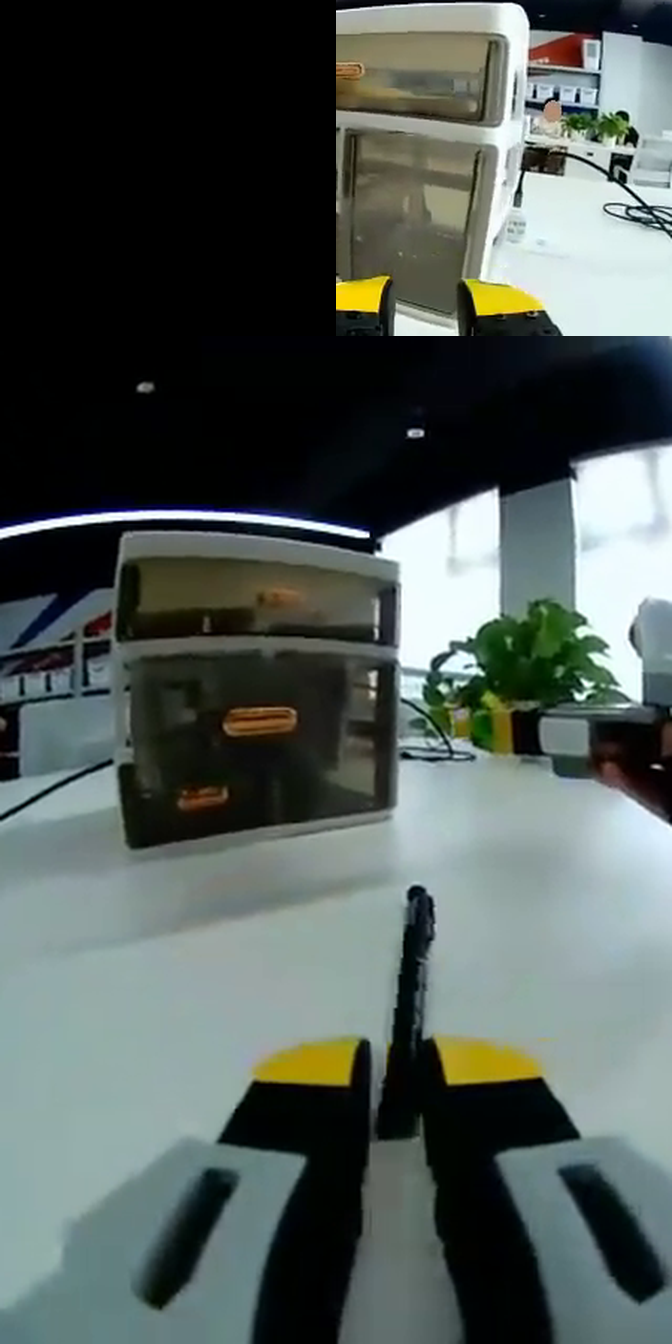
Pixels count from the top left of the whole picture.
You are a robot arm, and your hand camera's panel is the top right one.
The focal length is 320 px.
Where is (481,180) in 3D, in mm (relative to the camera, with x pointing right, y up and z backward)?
(-14, -7, -199)

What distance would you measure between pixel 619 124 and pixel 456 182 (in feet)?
10.744

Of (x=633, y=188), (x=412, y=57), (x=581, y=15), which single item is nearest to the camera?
(x=412, y=57)

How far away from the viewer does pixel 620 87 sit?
4840 mm

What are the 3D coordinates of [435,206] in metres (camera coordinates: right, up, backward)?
(-0.045, -0.026, -0.204)

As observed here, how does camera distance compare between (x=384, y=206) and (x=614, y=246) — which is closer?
(x=384, y=206)

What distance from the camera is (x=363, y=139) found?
0.671 ft

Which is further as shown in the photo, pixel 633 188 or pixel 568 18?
pixel 568 18

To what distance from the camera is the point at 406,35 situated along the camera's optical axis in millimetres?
189

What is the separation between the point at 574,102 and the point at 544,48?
1027 mm

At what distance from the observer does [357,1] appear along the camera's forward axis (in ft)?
13.342

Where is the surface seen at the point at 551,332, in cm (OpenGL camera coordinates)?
(1.6, -4.7, -8.2)

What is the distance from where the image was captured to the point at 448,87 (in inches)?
7.57

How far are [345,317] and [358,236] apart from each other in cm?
15.2

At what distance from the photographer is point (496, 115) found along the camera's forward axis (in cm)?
19.4

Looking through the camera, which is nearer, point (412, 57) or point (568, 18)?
point (412, 57)

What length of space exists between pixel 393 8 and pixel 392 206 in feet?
0.458

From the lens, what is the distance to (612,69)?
4851 millimetres

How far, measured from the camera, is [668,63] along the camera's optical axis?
4657 mm

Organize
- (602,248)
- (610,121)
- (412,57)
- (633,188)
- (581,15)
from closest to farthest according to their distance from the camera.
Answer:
(412,57), (602,248), (633,188), (610,121), (581,15)

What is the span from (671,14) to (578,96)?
207.2cm

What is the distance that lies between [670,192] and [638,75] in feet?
14.981

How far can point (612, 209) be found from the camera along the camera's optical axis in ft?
2.010
